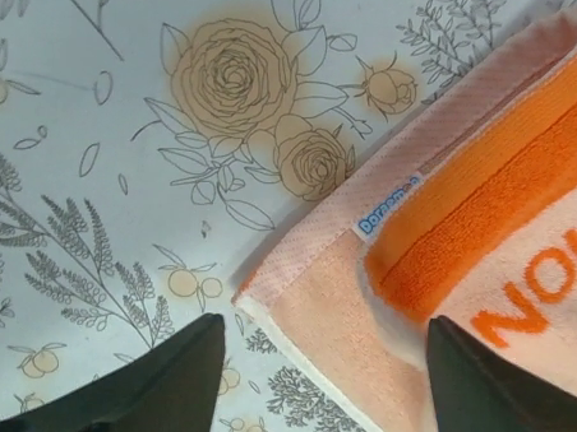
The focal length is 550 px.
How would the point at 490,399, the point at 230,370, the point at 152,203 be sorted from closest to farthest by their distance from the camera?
the point at 490,399
the point at 152,203
the point at 230,370

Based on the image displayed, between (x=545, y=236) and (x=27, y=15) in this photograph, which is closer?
(x=27, y=15)

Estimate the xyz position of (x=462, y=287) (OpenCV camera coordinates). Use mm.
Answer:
(72, 29, 218)

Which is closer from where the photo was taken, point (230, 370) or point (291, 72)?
point (291, 72)

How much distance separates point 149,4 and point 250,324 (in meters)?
0.121

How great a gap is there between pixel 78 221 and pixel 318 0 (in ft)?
0.372

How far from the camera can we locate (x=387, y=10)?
19.6cm

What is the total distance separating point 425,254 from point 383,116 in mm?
55

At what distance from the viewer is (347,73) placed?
0.656 feet

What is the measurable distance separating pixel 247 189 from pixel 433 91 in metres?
0.079

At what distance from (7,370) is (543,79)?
223 millimetres

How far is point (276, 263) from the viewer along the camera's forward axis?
0.688ft

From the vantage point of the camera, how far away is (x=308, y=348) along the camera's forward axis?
223mm

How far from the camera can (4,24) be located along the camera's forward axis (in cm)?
18.1

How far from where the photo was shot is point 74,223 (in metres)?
0.201

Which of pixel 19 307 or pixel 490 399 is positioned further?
pixel 19 307

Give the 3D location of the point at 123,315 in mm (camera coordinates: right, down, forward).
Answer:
(-62, 38, 213)

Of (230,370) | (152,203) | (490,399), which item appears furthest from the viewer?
(230,370)

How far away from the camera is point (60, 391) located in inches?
8.58

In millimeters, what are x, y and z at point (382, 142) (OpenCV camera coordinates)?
(36, -28, 209)

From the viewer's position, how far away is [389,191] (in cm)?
20.9

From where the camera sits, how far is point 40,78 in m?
0.186

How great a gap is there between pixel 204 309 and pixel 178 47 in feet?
0.316
